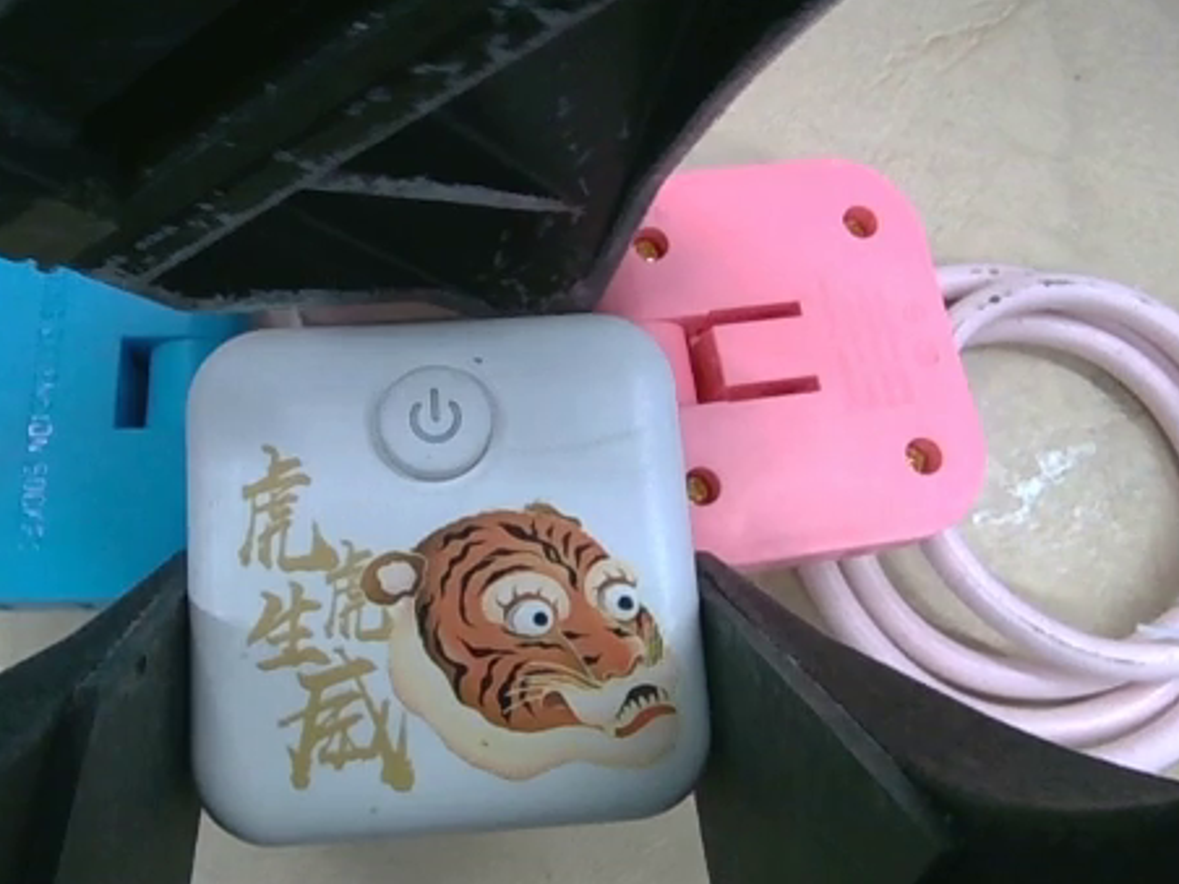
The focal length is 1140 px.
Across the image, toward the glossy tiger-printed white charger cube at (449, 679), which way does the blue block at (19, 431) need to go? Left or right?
Right

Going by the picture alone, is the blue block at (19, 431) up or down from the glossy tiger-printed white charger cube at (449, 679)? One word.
Up

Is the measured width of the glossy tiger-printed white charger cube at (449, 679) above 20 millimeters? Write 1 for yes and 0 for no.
1

